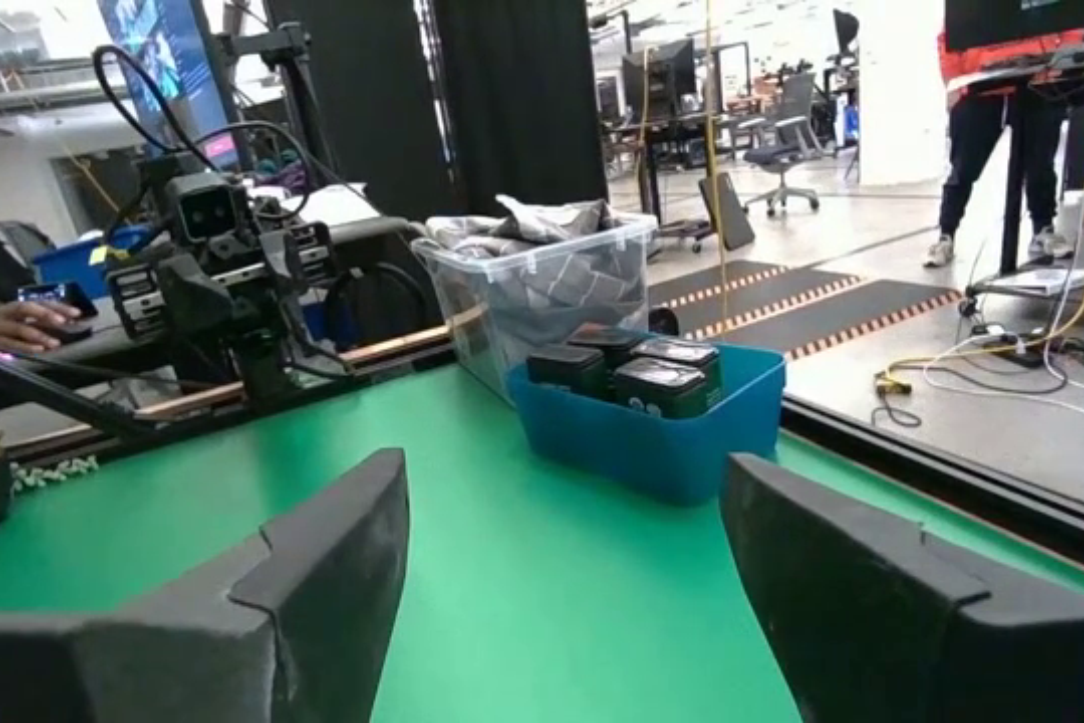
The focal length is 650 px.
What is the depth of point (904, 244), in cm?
382.9
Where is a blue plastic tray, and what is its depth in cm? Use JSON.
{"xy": [663, 454], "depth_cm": 41.4}
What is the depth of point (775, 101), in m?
5.069
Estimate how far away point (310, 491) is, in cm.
53.8
